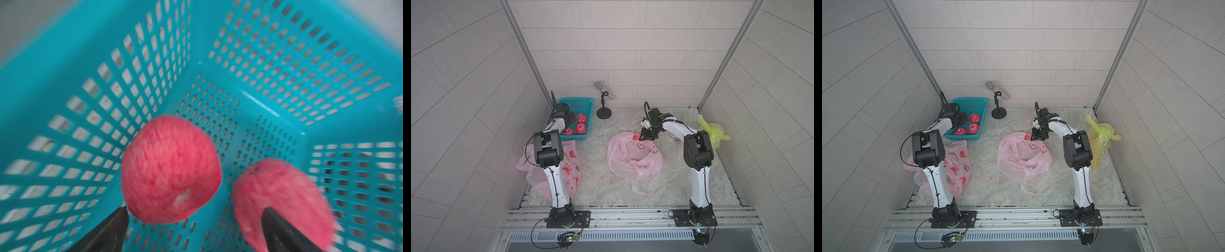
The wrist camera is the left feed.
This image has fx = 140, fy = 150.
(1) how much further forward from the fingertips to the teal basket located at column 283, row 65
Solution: 4.1 inches
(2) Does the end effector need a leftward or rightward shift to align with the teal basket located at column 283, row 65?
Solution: Right
